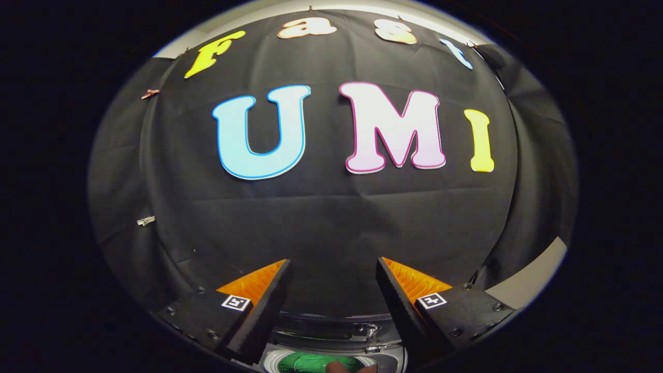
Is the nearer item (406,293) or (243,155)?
(406,293)

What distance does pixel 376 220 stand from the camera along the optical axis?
1.700ft

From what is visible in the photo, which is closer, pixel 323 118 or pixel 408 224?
pixel 323 118

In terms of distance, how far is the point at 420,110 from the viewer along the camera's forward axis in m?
0.444

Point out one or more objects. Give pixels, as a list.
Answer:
- washer (331, 344)

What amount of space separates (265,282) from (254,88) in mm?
583

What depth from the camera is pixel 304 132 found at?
1.462 ft

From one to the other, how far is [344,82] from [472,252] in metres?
1.004

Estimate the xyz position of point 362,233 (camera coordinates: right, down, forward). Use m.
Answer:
(0.087, 0.145, 0.525)

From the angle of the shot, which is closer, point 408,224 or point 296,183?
point 296,183

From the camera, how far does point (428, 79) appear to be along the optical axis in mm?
411

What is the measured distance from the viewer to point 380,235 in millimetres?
531

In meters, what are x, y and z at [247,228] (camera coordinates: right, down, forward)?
(-0.289, 0.132, 0.496)

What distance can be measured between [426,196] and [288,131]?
1.612ft

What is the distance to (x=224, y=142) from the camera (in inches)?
16.80

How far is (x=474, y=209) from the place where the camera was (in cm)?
54.0

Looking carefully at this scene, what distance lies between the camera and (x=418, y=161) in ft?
1.593

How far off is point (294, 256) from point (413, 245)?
423 mm
